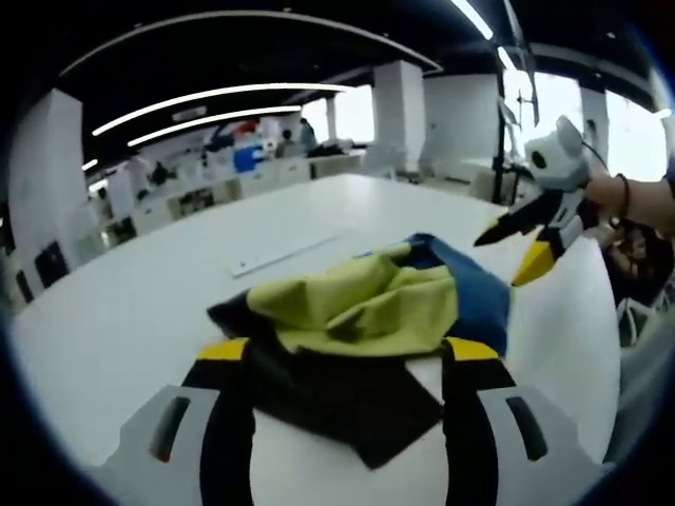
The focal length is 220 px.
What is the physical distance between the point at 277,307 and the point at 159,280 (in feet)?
1.099

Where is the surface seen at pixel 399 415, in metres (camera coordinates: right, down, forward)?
(0.042, 0.135, 0.138)

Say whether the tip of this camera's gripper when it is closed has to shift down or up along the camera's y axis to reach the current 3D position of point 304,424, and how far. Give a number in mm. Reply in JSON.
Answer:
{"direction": "down", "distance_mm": 94}

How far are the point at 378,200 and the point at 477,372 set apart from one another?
2.088ft

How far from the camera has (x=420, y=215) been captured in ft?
1.777

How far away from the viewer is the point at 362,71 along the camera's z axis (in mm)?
3834

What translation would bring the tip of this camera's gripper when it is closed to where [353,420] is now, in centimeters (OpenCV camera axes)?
(0.9, 8.6, 1.4)

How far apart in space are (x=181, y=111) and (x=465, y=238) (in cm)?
664.1

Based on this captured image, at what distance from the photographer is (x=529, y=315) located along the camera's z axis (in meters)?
0.209

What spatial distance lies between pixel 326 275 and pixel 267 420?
15.1 cm

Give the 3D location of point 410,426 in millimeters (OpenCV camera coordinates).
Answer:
(51, 140, 128)

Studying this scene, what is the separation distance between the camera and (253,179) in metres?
2.012

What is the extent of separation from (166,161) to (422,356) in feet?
21.887

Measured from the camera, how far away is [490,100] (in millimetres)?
3010

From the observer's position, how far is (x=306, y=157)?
2.532m

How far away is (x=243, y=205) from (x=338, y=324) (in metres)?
0.730

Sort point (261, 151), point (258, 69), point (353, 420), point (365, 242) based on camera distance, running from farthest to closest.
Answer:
point (261, 151) → point (258, 69) → point (365, 242) → point (353, 420)

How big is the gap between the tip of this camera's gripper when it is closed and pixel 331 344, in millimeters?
83

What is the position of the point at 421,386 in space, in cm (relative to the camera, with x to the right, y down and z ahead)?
(6.5, 12.1, 16.0)

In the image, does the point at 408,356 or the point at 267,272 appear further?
the point at 267,272

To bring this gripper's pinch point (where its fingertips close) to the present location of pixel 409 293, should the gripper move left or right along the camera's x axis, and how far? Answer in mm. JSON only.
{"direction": "right", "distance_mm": 62}

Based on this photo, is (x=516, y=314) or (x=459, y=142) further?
(x=459, y=142)

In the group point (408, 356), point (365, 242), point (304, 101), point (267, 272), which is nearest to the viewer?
point (408, 356)

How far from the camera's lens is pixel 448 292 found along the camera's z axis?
19.2 centimetres

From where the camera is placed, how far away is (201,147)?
4605 mm

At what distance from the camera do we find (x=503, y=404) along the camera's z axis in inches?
1.87

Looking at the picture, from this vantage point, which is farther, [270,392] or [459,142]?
[459,142]
